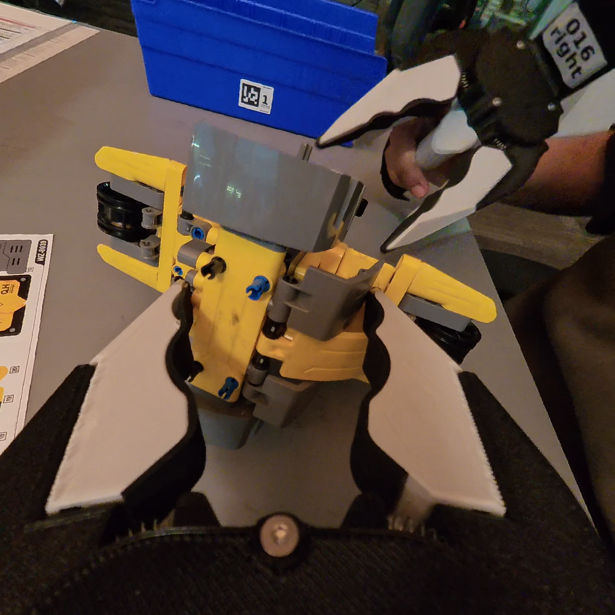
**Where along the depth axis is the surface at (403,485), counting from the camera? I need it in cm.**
6.5 cm

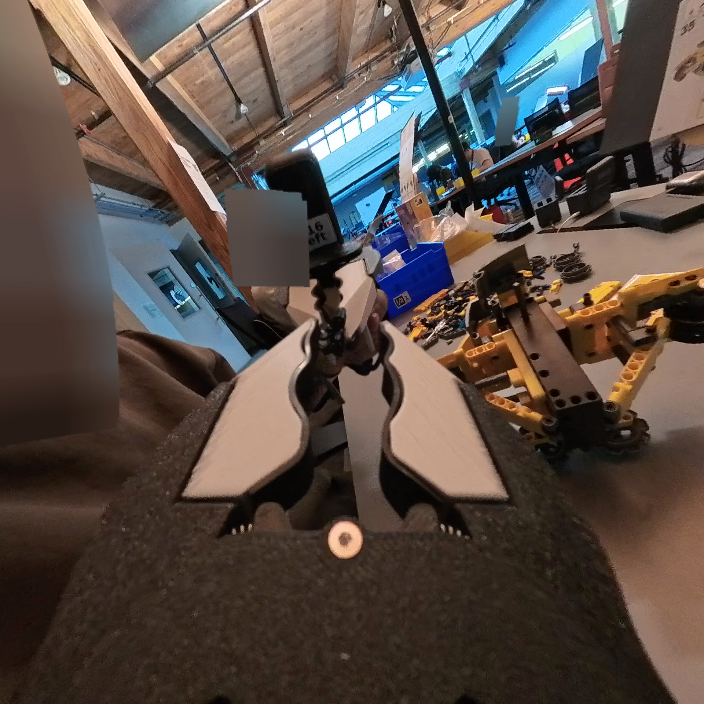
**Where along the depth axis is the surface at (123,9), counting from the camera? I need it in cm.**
166.0 cm

